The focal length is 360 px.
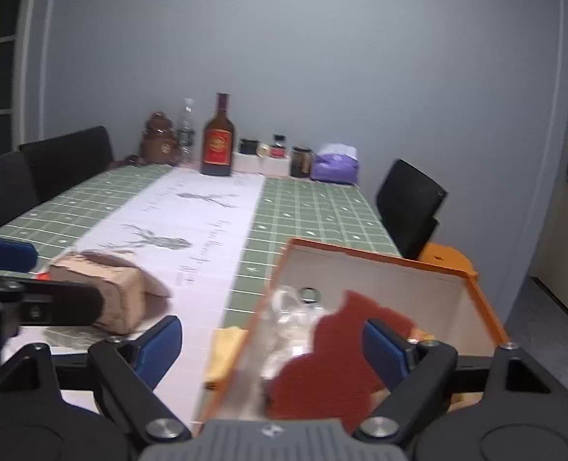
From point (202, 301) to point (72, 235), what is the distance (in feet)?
1.060

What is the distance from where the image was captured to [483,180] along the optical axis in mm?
1263

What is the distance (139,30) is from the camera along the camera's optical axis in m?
1.098

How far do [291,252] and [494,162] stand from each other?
119.4 centimetres

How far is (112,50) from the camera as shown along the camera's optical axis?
112.2 cm

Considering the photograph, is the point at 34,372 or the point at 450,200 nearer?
the point at 34,372

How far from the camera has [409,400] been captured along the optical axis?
6.8 cm

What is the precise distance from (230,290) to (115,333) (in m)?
0.183

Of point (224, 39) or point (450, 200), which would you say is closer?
point (224, 39)

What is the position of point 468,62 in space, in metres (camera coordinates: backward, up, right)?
(-1.111, 0.614, 0.678)

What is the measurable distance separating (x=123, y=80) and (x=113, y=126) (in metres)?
0.179

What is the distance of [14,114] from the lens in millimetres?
1188

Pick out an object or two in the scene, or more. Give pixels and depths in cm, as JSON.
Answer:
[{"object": "box", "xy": [380, 260], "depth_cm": 39.9}]

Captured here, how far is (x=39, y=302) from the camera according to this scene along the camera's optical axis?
0.115 metres

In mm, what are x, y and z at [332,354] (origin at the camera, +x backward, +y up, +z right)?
(-258, -91, 36)

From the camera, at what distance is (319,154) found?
1.207 m

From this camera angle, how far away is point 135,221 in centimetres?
69.9

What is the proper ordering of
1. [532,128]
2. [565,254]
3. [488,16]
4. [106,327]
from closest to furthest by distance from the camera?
[106,327] → [488,16] → [532,128] → [565,254]
